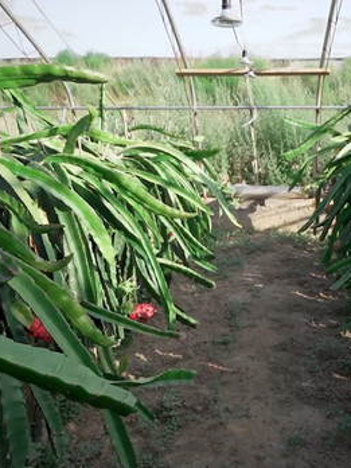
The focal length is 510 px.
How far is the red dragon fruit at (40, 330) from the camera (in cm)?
94.2
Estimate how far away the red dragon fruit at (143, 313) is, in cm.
191.4
